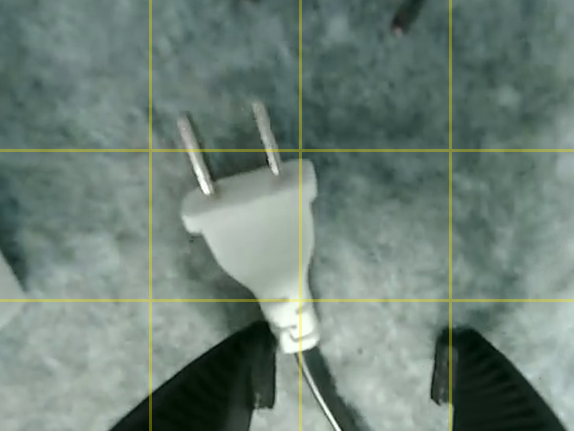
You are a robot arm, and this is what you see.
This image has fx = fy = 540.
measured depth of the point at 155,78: 0.099 meters
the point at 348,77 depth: 0.099 meters
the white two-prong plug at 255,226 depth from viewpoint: 0.098 meters
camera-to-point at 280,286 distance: 0.104 meters
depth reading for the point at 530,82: 0.099 meters
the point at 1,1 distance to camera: 0.095 meters
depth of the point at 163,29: 0.096 meters
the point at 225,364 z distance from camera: 0.102 meters
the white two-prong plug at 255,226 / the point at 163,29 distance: 0.037 meters
